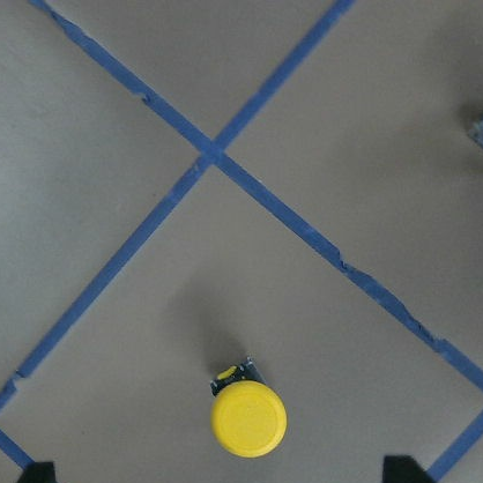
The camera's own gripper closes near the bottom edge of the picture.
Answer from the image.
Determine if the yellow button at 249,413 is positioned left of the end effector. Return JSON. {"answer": false}
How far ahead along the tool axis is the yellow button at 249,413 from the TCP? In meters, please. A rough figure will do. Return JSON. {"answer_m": 0.11}
